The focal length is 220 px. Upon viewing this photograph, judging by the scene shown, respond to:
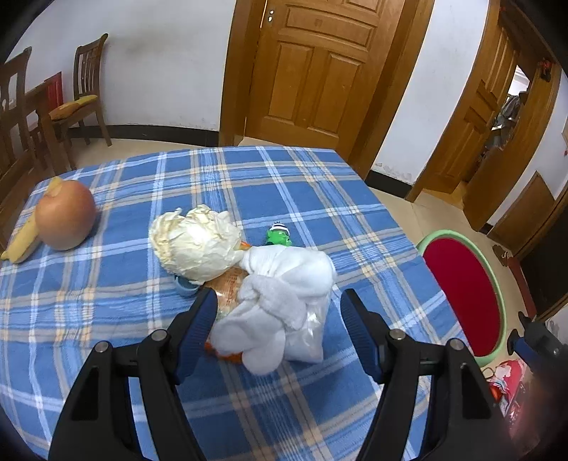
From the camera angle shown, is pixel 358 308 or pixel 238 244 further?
pixel 238 244

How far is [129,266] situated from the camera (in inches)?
6.19

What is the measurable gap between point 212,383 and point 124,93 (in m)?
1.74

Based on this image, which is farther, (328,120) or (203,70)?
(328,120)

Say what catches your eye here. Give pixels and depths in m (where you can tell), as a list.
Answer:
- orange wrapper (229, 283): 0.150 m
- crumpled cream paper ball (195, 244): 0.118 m
- small green bottle (279, 236): 0.189 m
- rumpled white cloth (280, 294): 0.110 m
- clear plastic bag (309, 336)
- blue plaid tablecloth (302, 198): 0.261 m

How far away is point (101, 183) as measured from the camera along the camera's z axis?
0.694ft

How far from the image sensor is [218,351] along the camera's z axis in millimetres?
105

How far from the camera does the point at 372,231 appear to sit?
0.25m

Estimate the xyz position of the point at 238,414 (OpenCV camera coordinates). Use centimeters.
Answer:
(-2.8, 11.9, 10.7)

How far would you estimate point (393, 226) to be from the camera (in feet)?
0.87

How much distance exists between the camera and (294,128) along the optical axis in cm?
136.3

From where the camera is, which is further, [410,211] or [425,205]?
[425,205]

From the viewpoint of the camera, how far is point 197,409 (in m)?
0.10

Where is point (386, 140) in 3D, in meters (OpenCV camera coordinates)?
(0.624, -0.557, 1.101)

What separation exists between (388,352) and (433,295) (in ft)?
0.64

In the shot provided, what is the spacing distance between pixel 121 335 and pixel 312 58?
4.816 feet

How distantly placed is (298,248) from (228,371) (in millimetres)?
98

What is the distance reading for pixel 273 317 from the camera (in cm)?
10.8
